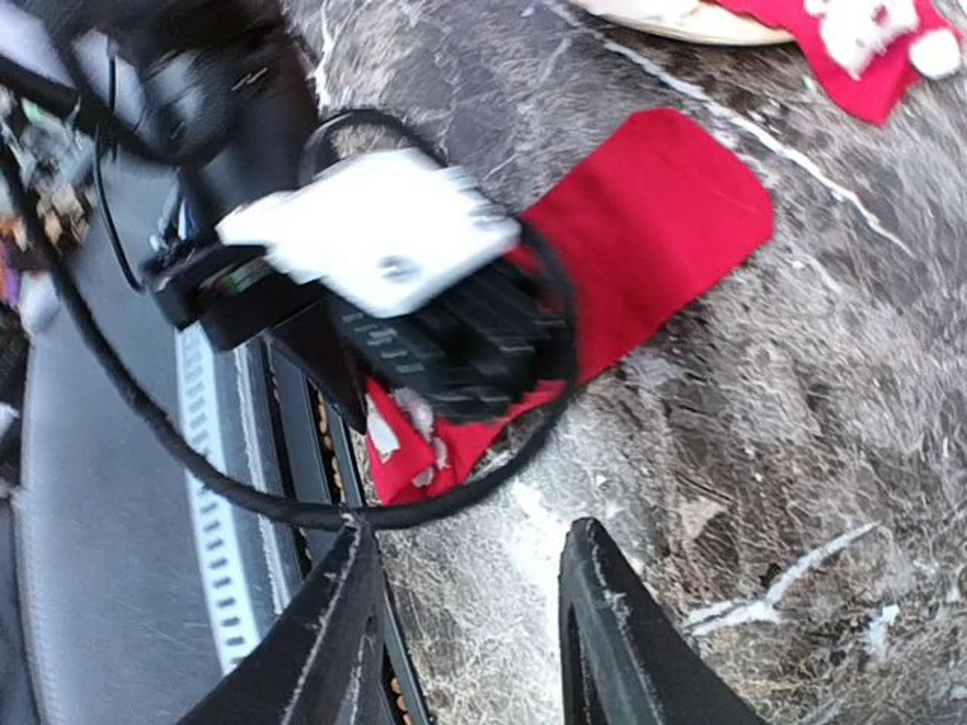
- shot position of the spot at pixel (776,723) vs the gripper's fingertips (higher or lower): Lower.
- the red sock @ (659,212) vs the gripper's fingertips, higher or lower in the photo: Higher.
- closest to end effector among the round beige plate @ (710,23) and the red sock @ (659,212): The red sock.
